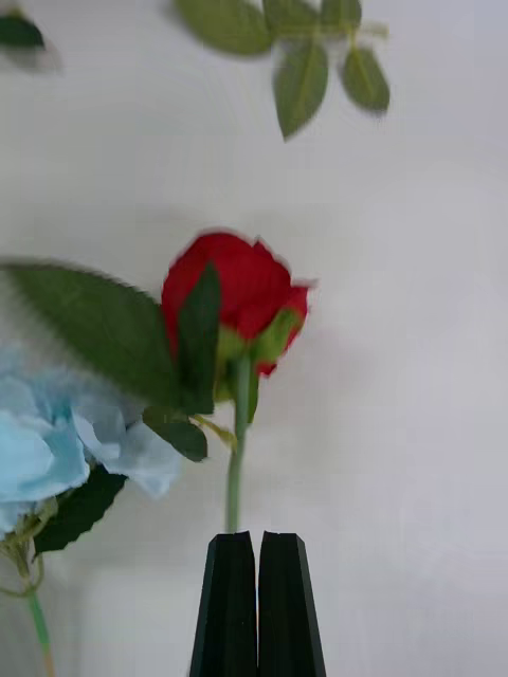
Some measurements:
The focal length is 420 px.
> Can you estimate how far the surface at column 376, row 215 is from the surface at column 458, row 140?
7.6 centimeters
> Using depth, how far is the surface at column 423, row 587 from the surface at column 443, row 542?
2.8 centimeters
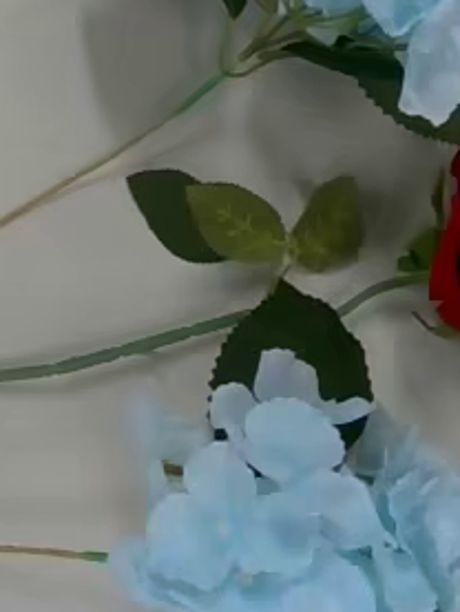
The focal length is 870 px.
> Can you estimate how far the blue flower @ column 323, row 573 is from the surface at column 370, row 345?
13.6 centimeters
> Using depth, how far is the surface at column 248, row 456 from the surface at column 262, row 96?
20.4 centimeters
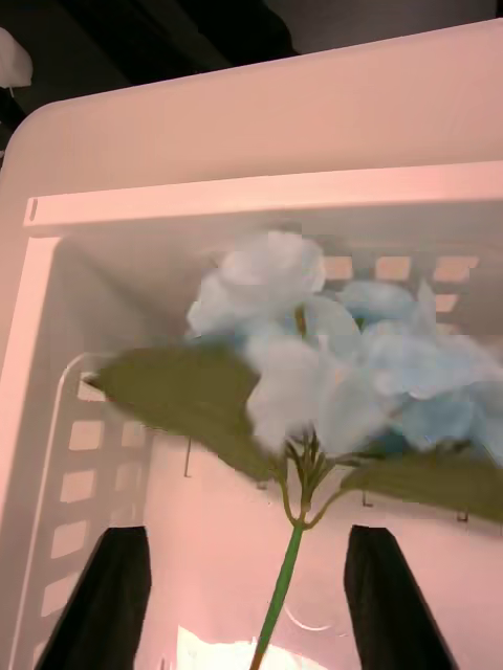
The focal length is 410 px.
> Can you estimate how far the surface at column 80, row 478 is from the surface at column 342, row 653?
16.4 centimeters
> Using depth, how far is the surface at column 484, row 616 from the surface at column 108, row 652?
20.3 centimeters
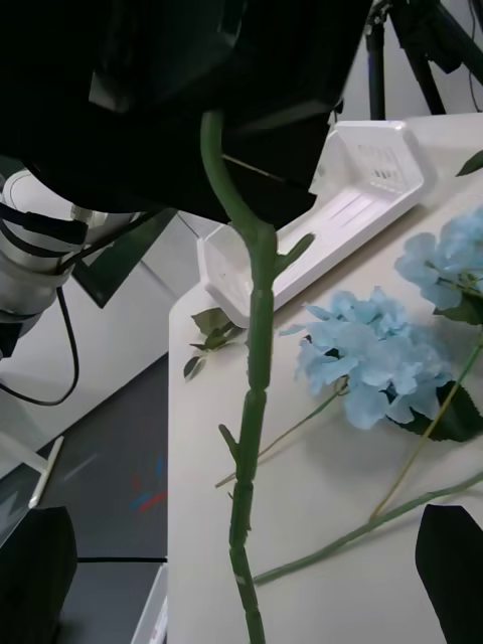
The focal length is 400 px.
> Can you estimate how far the held stem @ column 253, row 403 is from the surface at column 87, row 304?
241.4 centimeters
> Using depth, how far is the surface at column 391, row 275 from the surface at column 186, row 297?
58.1 centimeters
